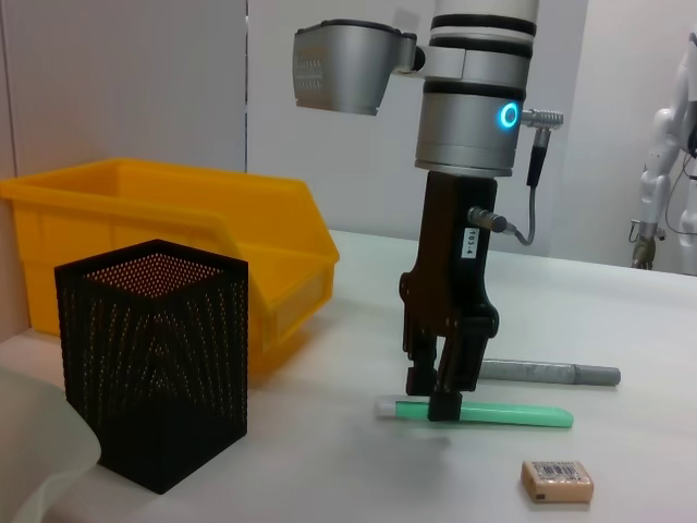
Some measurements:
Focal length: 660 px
Q1. How much length does the pen holder have, in meters? Answer in a sentence.
A1. In the real world, the longest dimension of the pen holder is about 0.140 m.

Q2. Depth of the green glue from the viewer, in meters? Answer in a sentence.
A2. The range from the camera to the green glue is 0.423 m.

Q3. Which is the more faraway one, the grey art knife or the pen holder? Answer in a sentence.
A3. Of the grey art knife and the pen holder, the camera is farther from the grey art knife.

Q4. Would the pen holder make it through a 0.06 m-wide passage? Yes or no?
A4. No.

